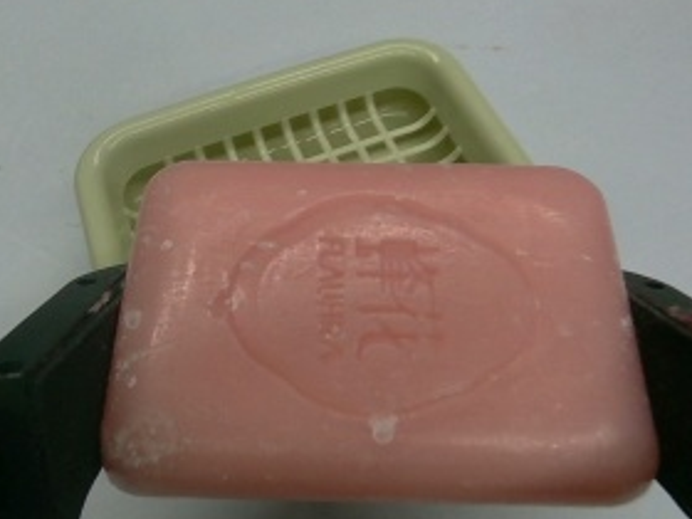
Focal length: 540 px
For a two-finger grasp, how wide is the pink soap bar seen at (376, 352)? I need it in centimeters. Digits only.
4.5
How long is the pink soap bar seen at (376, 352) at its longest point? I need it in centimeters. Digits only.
6.9
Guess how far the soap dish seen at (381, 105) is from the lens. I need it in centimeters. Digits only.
18.1
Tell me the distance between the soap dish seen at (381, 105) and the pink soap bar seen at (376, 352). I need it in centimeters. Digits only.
13.1
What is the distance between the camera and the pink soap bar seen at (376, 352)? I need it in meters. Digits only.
0.068
